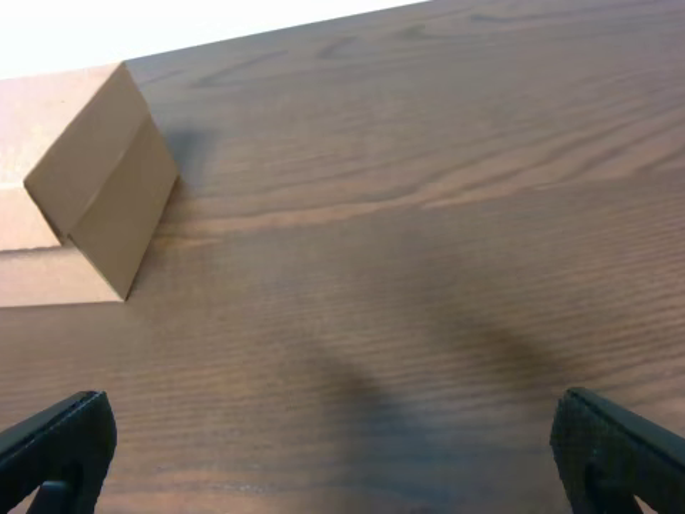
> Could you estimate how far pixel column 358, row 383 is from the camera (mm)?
roughly 236 mm
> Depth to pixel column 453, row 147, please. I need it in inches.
roughly 13.9 in
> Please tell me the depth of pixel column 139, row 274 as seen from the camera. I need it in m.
roughly 0.311 m
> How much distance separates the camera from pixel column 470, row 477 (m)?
roughly 0.200 m
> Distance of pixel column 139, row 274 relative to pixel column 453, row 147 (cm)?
roughly 24.5 cm
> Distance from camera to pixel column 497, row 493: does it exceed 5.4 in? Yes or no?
yes
